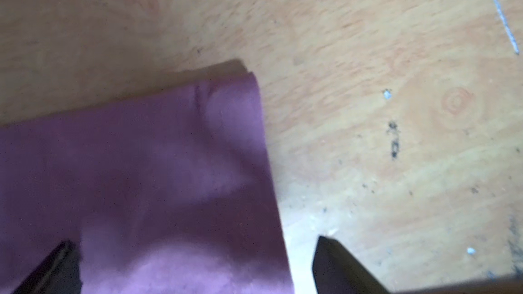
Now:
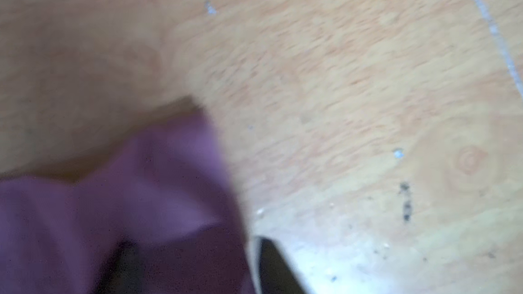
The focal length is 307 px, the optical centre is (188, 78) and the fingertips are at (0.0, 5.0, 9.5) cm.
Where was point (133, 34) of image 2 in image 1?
out of view
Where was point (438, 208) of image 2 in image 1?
[425, 146]
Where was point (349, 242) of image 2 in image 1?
[339, 176]
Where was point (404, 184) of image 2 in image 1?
[392, 123]
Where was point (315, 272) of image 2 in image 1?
[306, 204]
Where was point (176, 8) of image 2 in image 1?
out of view
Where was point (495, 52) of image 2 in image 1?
out of view
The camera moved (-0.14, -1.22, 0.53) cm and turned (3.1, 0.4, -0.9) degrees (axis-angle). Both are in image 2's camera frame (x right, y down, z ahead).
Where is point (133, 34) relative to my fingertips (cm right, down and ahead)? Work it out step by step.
Same point in image 1: out of view, so can't triangulate
Estimated depth: about 9.6 cm
Right of the camera = (x - centre x) * depth / focal length = (133 - 188) * 9.6 / 307 = -1.7 cm
Down from the camera = (y - centre y) * depth / focal length = (34 - 78) * 9.6 / 307 = -1.4 cm
From the fingertips = (right, down, depth) - fingertips = (-1.7, -1.4, 9.6) - (0.0, 5.0, 9.5) = (-1.7, -6.4, 0.1) cm
Between the fingers? no
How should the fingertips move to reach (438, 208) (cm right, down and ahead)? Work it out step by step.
Same point in image 1: (425, 146)
Lens distortion: small
Corrected for the turn = (425, 146) rotated by (-3.1, -0.4, 0.9) degrees = (424, 167)
Shift in y = 167 - 208 = -41 px
Pixels from centre = 167 - 78 = 89 px
Depth = (focal length * move down - pixels from centre * move ahead) / shift = (307 * (-1.22) - 89 * 0.53) / (-41) = (-374.54 - 47.17) / (-41) = -421.71 / (-41) = 10.3 cm
Right of the camera: about 8.4 cm
Down from the camera: about 4.1 cm
From the fingertips = (right, down, depth) - fingertips = (8.4, 4.1, 10.3) - (0.0, 5.0, 9.5) = (8.4, -0.9, 0.8) cm
Between the fingers? no
